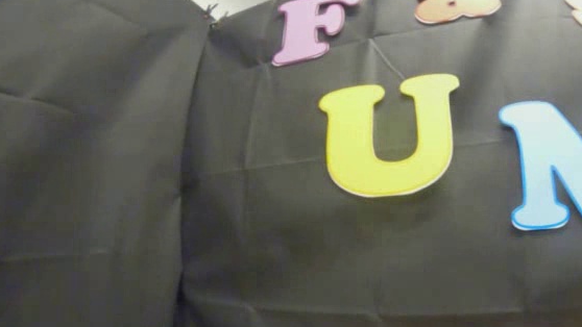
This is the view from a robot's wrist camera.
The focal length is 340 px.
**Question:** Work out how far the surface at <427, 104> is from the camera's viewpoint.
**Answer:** approx. 0.804 m

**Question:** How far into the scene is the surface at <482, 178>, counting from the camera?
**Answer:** approx. 0.654 m

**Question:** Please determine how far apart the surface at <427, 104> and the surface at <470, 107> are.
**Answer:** approx. 0.114 m

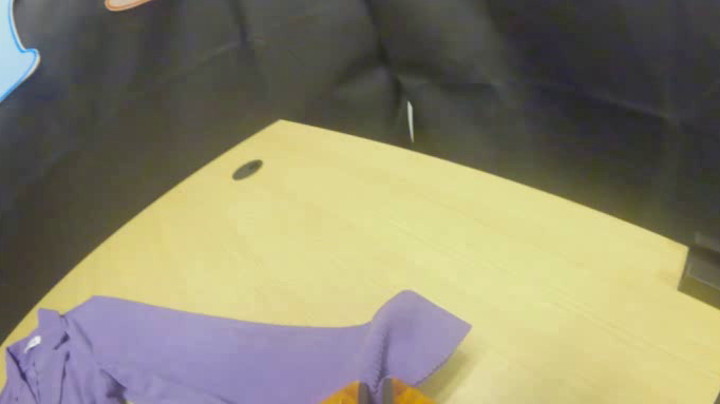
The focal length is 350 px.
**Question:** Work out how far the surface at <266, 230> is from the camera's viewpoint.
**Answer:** approx. 0.343 m

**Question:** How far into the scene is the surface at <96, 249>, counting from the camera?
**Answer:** approx. 0.479 m

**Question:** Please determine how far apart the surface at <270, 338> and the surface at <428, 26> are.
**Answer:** approx. 0.562 m

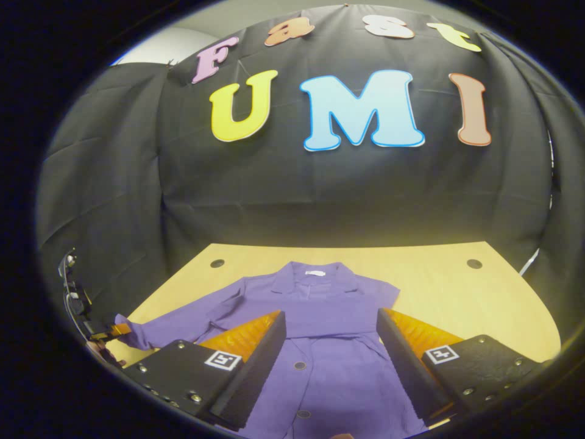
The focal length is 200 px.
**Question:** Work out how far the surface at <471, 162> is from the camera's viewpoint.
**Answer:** approx. 0.380 m

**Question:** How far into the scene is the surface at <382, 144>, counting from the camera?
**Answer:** approx. 0.465 m

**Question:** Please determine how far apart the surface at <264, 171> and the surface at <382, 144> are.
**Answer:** approx. 0.388 m

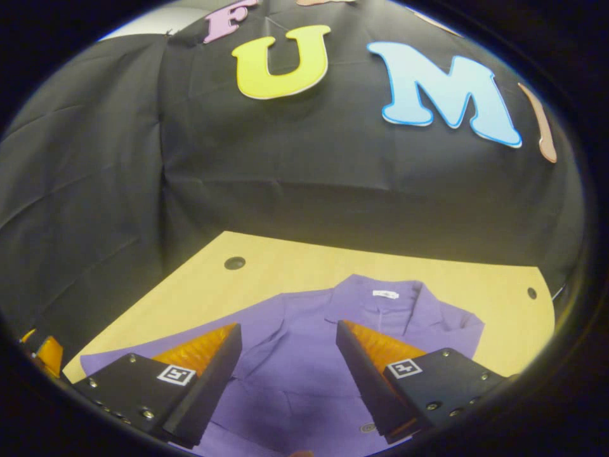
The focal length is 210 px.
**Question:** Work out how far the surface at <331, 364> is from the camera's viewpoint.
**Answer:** approx. 0.228 m

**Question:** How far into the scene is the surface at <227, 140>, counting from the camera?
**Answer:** approx. 0.520 m

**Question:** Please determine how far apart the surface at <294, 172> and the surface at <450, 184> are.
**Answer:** approx. 0.381 m

